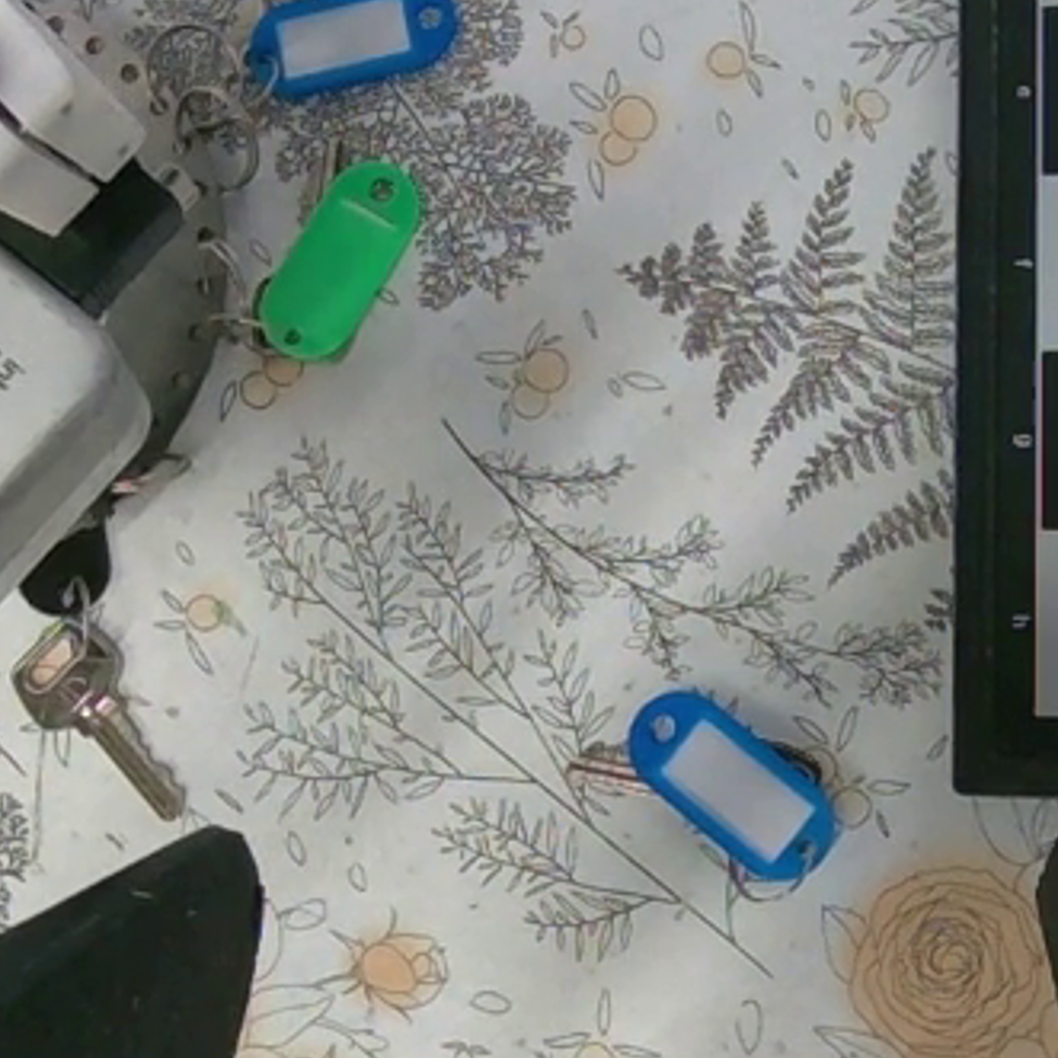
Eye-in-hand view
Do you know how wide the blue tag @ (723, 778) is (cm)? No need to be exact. 2 cm
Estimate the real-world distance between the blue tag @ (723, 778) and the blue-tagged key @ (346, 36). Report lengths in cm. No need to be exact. 19 cm
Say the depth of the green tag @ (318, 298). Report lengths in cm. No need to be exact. 31 cm
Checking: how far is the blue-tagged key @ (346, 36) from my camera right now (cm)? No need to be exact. 31 cm
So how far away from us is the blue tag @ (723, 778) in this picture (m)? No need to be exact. 0.28 m
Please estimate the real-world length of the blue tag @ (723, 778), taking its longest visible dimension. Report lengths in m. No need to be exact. 0.05 m
